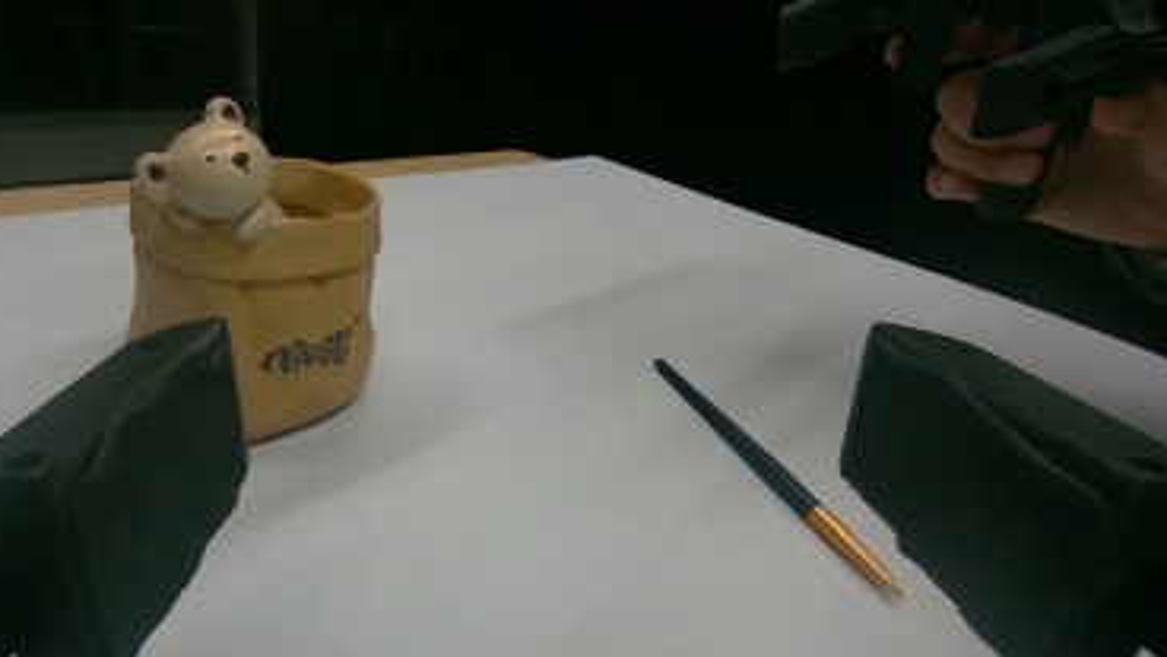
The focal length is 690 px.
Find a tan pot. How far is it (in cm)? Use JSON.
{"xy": [286, 284], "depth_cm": 20.9}
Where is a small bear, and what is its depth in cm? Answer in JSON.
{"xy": [210, 176], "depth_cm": 17.7}
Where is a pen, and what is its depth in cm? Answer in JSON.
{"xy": [775, 474], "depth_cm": 26.4}
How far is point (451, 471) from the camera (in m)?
0.239
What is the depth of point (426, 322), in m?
0.336
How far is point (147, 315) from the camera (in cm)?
21.7
